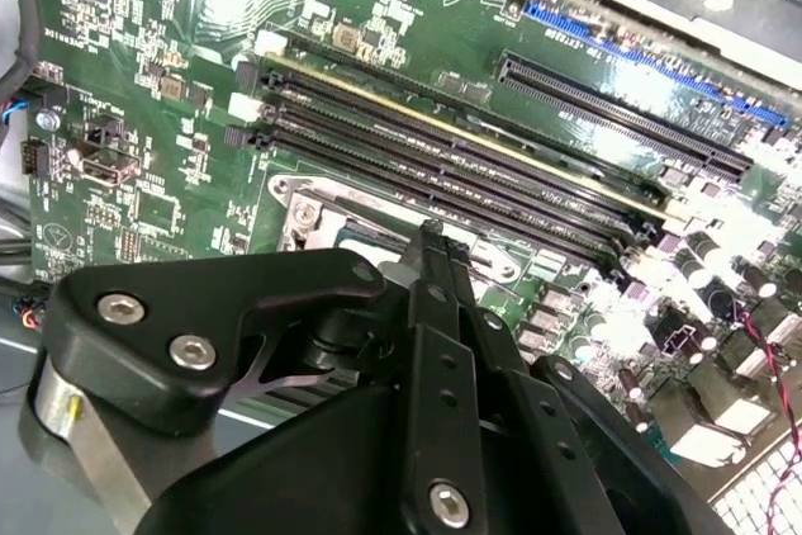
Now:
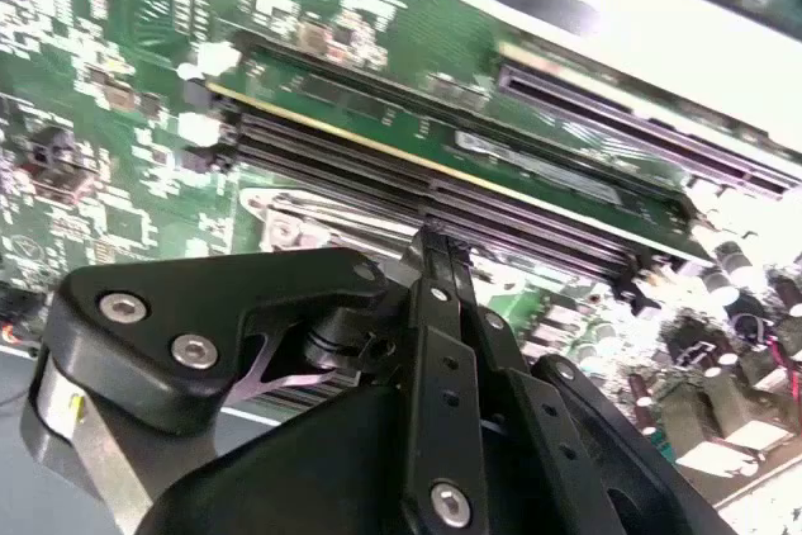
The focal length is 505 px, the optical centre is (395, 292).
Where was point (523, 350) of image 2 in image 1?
[521, 341]
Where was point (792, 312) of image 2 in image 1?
[761, 294]
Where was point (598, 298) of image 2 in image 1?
[588, 287]
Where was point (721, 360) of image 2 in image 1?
[703, 345]
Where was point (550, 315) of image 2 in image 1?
[545, 301]
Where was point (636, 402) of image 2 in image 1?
[628, 395]
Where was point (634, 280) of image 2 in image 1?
[619, 259]
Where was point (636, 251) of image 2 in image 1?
[620, 235]
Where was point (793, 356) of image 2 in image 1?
[767, 338]
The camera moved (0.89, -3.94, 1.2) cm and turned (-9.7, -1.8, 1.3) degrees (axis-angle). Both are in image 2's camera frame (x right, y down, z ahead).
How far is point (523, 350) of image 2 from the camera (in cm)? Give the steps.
Same point in image 1: (521, 341)
Lens distortion: small
Corrected for the turn = (521, 341) rotated by (9.7, 1.8, -1.3) degrees = (538, 252)
Shift in y = 252 - 350 = -98 px
Pixels from centre = 252 - 292 = -40 px
Depth = (focal length * move down - pixels from centre * move ahead) / shift = (505 * (-3.94) - (-40) * 1.2) / (-98) = (-1989.7 - (-48)) / (-98) = -1941.7 / (-98) = 19.8 cm
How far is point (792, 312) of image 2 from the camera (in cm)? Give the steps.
Same point in image 1: (761, 294)
Lens distortion: small
Corrected for the turn = (761, 294) rotated by (9.7, 1.8, -1.3) degrees = (791, 198)
Shift in y = 198 - 312 = -114 px
Pixels from centre = 198 - 292 = -94 px
Depth = (focal length * move down - pixels from centre * move ahead) / shift = (505 * (-3.94) - (-94) * 1.2) / (-114) = (-1989.7 - (-112.8)) / (-114) = -1876.9 / (-114) = 16.5 cm
